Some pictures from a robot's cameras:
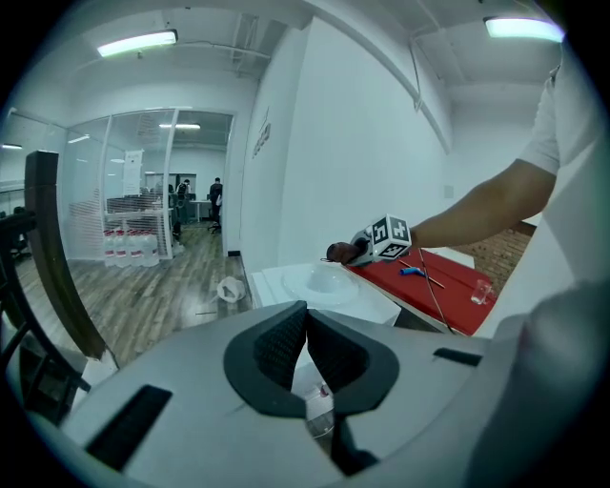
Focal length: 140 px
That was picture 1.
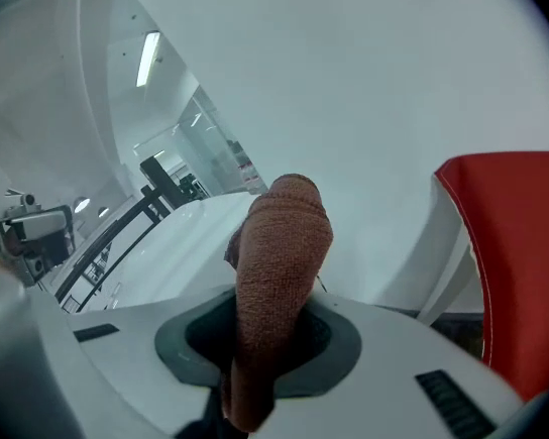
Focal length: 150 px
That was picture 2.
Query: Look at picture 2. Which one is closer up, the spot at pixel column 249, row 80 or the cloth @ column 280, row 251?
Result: The cloth @ column 280, row 251
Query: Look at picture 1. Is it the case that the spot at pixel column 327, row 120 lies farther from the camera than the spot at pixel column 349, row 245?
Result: Yes
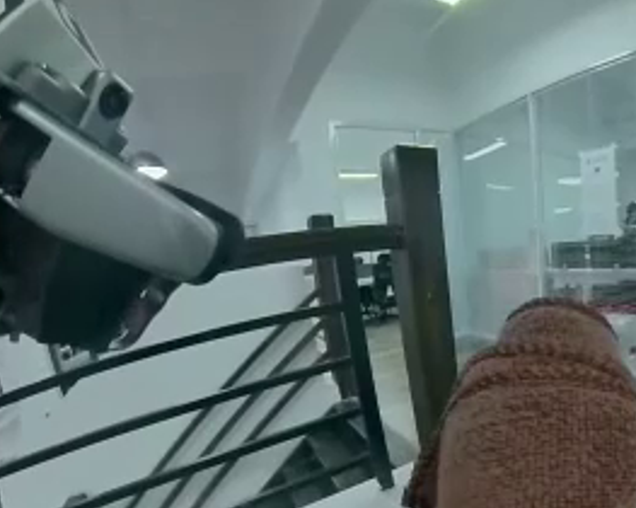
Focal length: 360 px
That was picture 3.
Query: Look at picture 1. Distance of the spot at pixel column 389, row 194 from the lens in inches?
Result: 32.9 inches
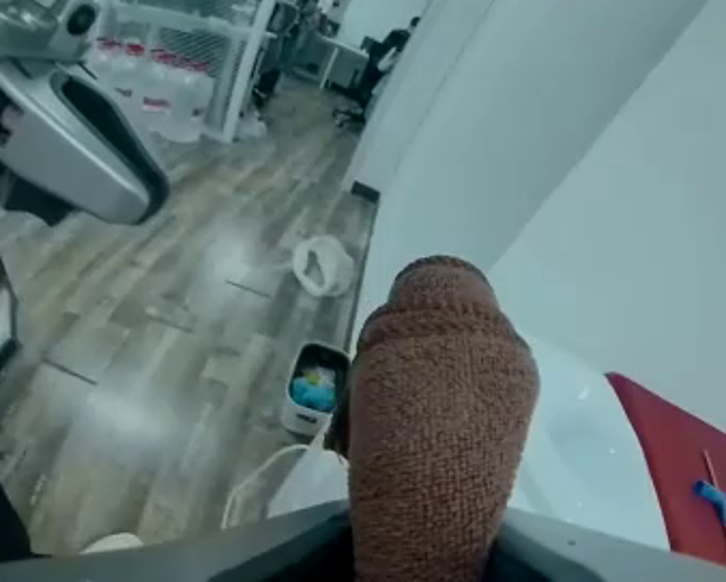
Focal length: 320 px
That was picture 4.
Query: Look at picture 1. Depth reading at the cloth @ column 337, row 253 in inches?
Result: 15.5 inches
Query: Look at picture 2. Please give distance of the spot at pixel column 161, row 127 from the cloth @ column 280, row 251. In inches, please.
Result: 185.0 inches
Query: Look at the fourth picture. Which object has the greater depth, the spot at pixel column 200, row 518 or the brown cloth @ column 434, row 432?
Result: The spot at pixel column 200, row 518
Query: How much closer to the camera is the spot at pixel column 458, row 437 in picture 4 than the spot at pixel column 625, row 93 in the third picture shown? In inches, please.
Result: 79.4 inches
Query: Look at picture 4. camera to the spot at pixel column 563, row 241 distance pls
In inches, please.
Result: 15.5 inches
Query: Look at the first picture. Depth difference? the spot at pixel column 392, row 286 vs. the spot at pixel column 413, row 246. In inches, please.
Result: 10.0 inches
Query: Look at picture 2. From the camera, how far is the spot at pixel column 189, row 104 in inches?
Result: 98.8 inches
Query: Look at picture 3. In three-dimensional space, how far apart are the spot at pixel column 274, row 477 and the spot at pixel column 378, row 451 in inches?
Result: 53.7 inches
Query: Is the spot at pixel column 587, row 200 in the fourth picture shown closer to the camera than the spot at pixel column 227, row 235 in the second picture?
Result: No
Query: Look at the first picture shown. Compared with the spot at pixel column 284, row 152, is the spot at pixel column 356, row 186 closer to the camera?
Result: No
